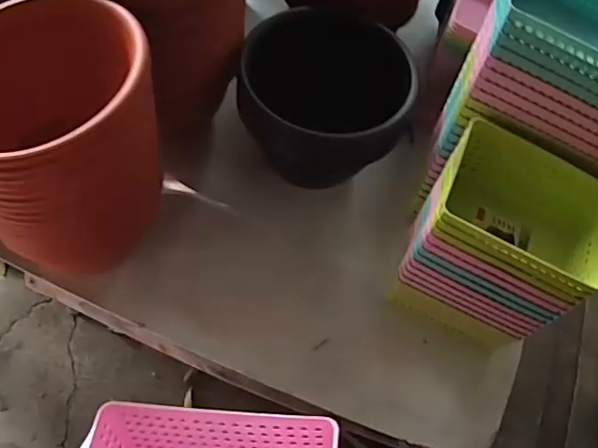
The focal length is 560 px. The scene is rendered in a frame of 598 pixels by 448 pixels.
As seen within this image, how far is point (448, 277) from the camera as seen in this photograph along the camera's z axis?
0.846m

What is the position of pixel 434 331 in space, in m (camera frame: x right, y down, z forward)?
(0.251, 0.197, 1.007)

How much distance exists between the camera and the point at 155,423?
0.609 m

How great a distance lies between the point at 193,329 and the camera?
977 mm

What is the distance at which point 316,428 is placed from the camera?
0.587 meters

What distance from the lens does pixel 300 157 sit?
93.2 centimetres

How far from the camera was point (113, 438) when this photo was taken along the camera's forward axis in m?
0.605

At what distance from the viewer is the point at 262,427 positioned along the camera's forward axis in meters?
0.593

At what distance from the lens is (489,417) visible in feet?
3.170

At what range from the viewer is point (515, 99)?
2.472ft

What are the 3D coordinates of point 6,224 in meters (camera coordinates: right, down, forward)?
(-0.438, -0.005, 0.765)
